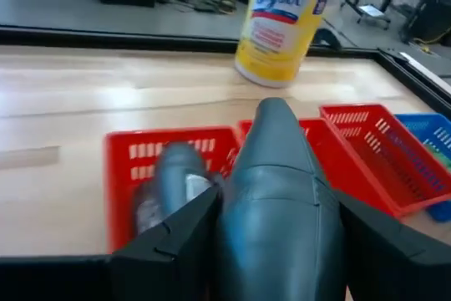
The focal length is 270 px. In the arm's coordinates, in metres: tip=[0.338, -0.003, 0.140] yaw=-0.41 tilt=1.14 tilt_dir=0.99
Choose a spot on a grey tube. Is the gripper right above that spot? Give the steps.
Grey tube: at (271, 168)
Going straight down, the gripper lands at: (272, 200)
Gap right in the image ≈ -0.011 m
Gap up in the image ≈ -0.005 m (measured in the arm's xy plane; from this camera angle, the point appears above the landing spot)
Image right, in the arm's axes = (cos(yaw), sin(yaw)) = (cos(-0.41), sin(-0.41)) = (0.917, -0.399)
Image up, in the arm's axes = (-sin(yaw), cos(yaw)) = (0.399, 0.917)
Move = gap right × image right + gap up × image up = -0.011 × (0.917, -0.399) + (-0.005) × (0.399, 0.917) = (-0.012, 0.000) m
Goal = tip + move = (0.338, -0.003) + (-0.012, 0.000) = (0.326, -0.003) m
Length of the move = √((-0.012)² + 0.000²) = 0.012 m
Lined up (within 0.02 m)? 0.012 < 0.02, so yes
